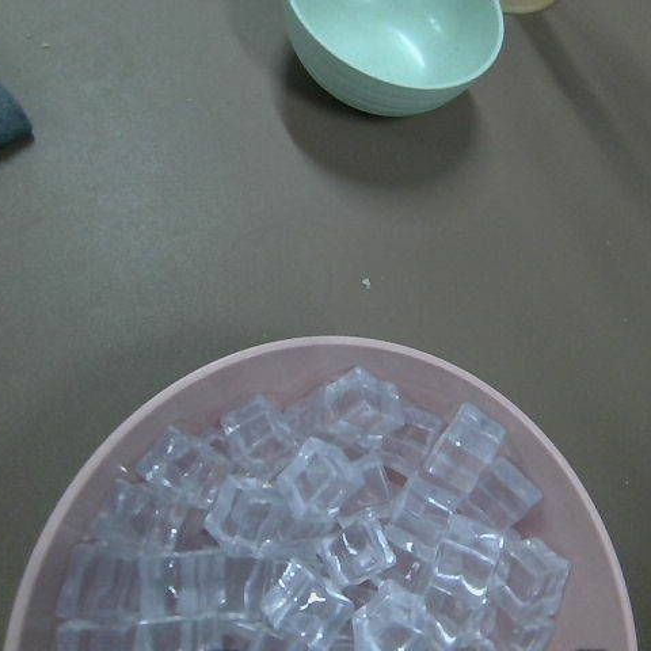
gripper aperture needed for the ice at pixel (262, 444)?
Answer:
0.9 in
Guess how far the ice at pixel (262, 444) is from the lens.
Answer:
9.4 in
